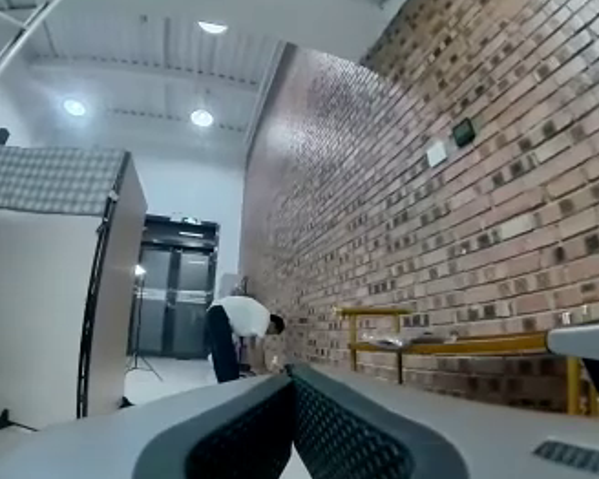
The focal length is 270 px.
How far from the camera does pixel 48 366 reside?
3.521 ft

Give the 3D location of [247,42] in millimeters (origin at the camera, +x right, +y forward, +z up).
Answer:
(-895, 4217, 3483)

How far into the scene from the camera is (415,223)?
1.201 meters

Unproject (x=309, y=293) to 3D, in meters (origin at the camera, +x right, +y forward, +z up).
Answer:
(0.083, 2.213, -0.438)

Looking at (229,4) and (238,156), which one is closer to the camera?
(229,4)

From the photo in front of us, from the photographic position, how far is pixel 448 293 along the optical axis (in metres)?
0.985

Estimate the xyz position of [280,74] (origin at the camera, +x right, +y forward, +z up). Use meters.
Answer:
(-0.302, 4.176, 2.757)

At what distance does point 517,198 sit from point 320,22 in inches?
61.07

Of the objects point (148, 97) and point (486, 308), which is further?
point (148, 97)

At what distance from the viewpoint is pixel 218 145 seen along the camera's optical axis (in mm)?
6052

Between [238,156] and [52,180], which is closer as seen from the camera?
[52,180]

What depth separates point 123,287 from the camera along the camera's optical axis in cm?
173.3

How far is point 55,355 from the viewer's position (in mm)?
1106

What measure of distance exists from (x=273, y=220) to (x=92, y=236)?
7.714 feet

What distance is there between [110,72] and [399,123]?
6.100 metres

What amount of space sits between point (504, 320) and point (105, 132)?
6651 mm

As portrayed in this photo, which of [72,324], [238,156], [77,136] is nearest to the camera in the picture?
[72,324]

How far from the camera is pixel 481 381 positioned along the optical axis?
0.761 metres

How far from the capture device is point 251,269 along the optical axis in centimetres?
451.0

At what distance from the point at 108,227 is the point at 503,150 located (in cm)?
194.7

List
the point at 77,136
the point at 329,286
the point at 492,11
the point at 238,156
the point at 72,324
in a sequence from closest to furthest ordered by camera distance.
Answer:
the point at 492,11, the point at 72,324, the point at 329,286, the point at 77,136, the point at 238,156

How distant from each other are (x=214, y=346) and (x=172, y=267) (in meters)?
3.676

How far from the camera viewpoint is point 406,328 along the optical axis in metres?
1.171
